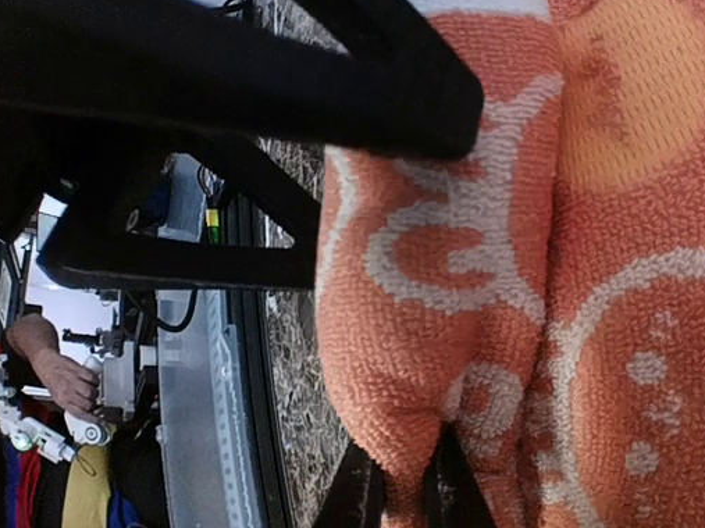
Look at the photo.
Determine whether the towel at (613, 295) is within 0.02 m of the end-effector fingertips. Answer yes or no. No.
